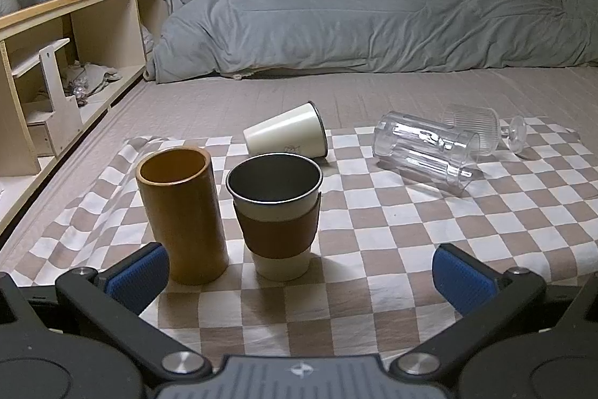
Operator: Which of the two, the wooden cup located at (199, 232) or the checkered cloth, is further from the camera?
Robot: the checkered cloth
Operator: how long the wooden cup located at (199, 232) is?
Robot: 5.4 inches
